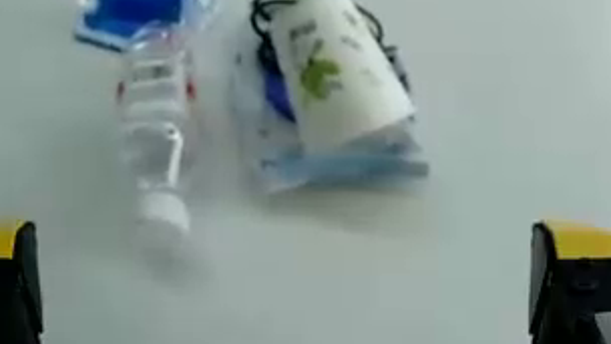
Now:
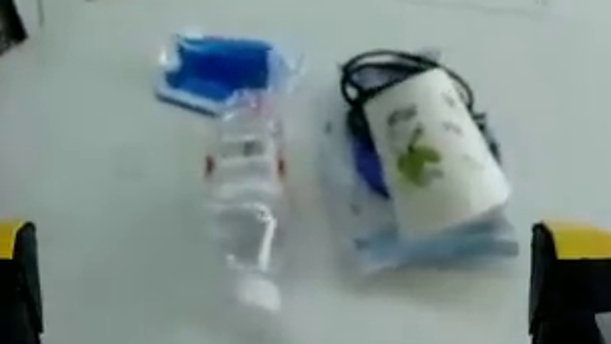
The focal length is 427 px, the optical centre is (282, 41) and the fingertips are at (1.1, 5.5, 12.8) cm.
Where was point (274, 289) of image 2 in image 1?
[181, 206]
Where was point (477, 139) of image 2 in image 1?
[379, 59]
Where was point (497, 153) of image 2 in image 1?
[405, 82]
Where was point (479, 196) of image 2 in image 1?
[379, 110]
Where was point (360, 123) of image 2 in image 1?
[269, 53]
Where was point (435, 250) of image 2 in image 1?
[342, 170]
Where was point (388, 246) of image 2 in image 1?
[294, 164]
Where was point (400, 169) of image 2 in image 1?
[302, 85]
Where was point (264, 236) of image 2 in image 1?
[172, 153]
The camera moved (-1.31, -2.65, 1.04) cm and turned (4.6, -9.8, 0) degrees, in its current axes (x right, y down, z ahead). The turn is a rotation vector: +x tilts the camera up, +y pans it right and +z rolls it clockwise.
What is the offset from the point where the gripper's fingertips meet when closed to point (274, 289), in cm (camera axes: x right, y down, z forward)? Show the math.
Match in image 1: (181, 206)
Lens distortion: too large to triangulate
Depth ≈ 22.1 cm
Right of the camera ≈ -0.5 cm
Down from the camera ≈ 14.6 cm
From the fingertips = (right, down, depth) - fingertips = (-0.5, 14.6, 22.1) - (1.1, 5.5, 12.8) = (-1.6, 9.1, 9.3) cm
Between the fingers? no
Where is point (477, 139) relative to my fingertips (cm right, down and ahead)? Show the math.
Match in image 1: (379, 59)
Lens distortion: too large to triangulate
Depth ≈ 20.7 cm
Right of the camera ≈ 10.4 cm
Down from the camera ≈ 5.3 cm
From the fingertips = (right, down, depth) - fingertips = (10.4, 5.3, 20.7) - (1.1, 5.5, 12.8) = (9.3, -0.2, 7.9) cm
Between the fingers? no
